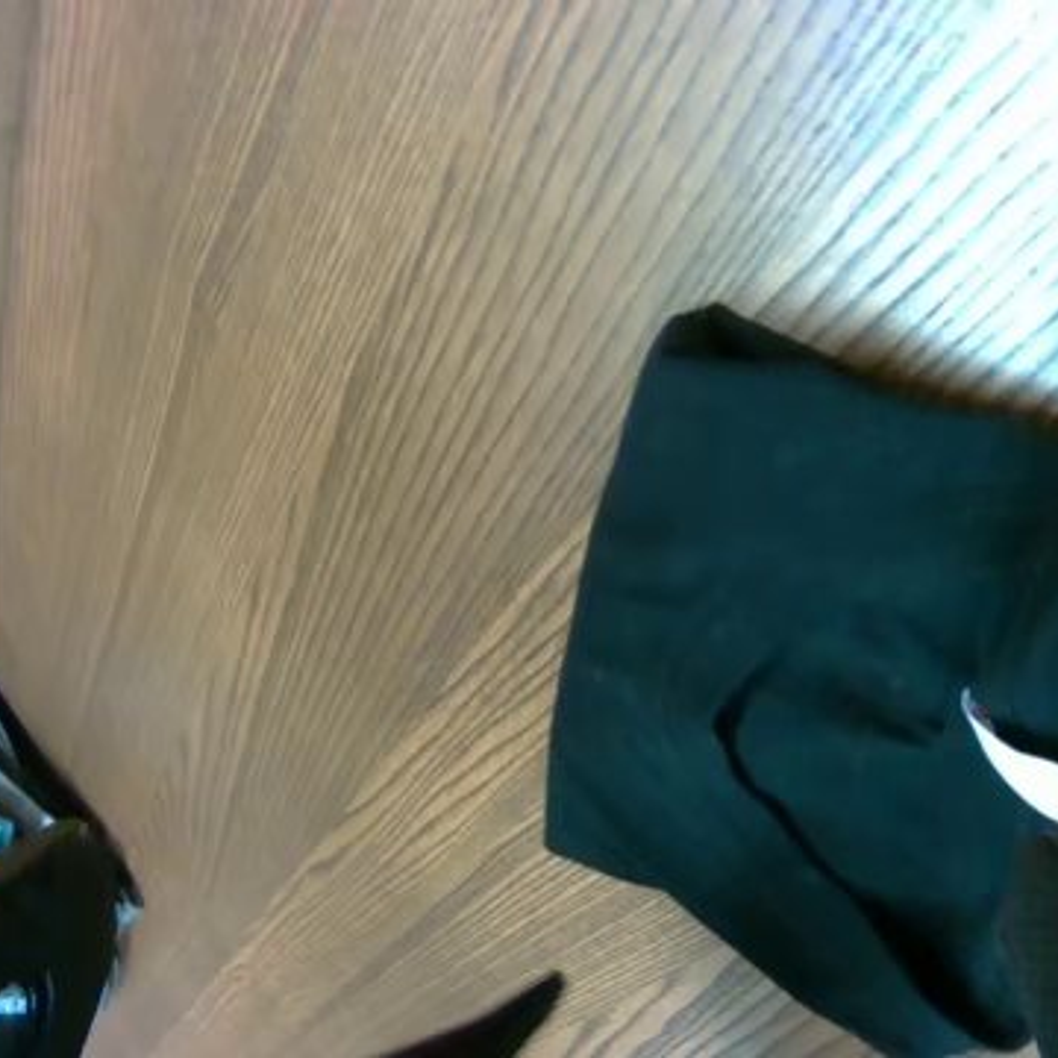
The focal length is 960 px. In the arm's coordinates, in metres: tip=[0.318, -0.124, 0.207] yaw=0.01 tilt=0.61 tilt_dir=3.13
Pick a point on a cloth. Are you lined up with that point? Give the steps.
Cloth: pixel (877, 553)
Where the gripper would land if lowered vertically: (998, 415)
Error right in the picture ≈ -0.020 m
Error up in the picture ≈ -0.038 m
Picture right, in the arm's axes = (cos(yaw), sin(yaw)) = (cos(0.01), sin(0.01)) = (1.000, 0.010)
Picture up, in the arm's axes = (-sin(yaw), cos(yaw)) = (-0.010, 1.000)
Move = error right × picture right + error up × picture up = -0.020 × (1.000, 0.010) + (-0.038) × (-0.010, 1.000) = (-0.020, -0.038) m
Goal = tip + move = (0.318, -0.124) + (-0.020, -0.038) = (0.298, -0.162) m
Length of the move = √((-0.020)² + (-0.038)²) = 0.043 m
Lined up (within 0.02 m)? 0.043 ≥ 0.02, so no
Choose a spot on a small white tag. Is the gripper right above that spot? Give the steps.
Small white tag: pixel (1041, 780)
Where the gripper would land if lowered vertically: (998, 415)
Error right in the picture ≈ 0.031 m
Error up in the picture ≈ -0.075 m
Picture right, in the arm's axes = (cos(yaw), sin(yaw)) = (cos(0.01), sin(0.01)) = (1.000, 0.010)
Picture up, in the arm's axes = (-sin(yaw), cos(yaw)) = (-0.010, 1.000)
Move = error right × picture right + error up × picture up = 0.031 × (1.000, 0.010) + (-0.075) × (-0.010, 1.000) = (0.032, -0.075) m
Goal = tip + move = (0.318, -0.124) + (0.032, -0.075) = (0.350, -0.199) m
Length of the move = √(0.032² + (-0.075)²) = 0.082 m
Lined up (within 0.02 m)? 0.082 ≥ 0.02, so no
